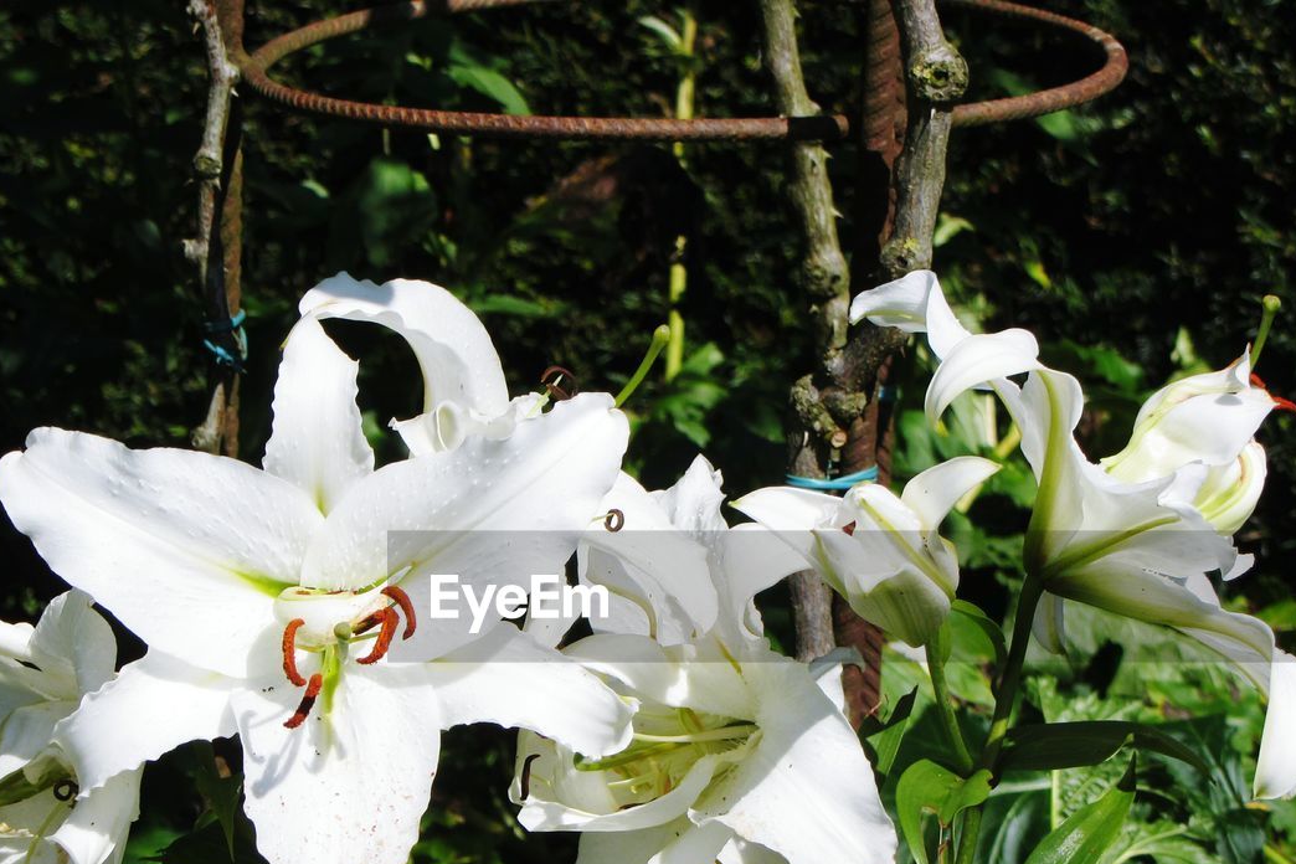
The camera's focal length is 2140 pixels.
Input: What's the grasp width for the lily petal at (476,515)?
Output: 4.8 cm
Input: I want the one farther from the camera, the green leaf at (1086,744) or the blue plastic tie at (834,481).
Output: I think the blue plastic tie.
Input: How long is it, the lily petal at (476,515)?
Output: I'd say 11.0 cm.
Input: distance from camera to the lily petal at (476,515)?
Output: The camera is 68.2 cm from the lily petal at (476,515).
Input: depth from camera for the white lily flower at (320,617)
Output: I'd estimate 68.8 cm.
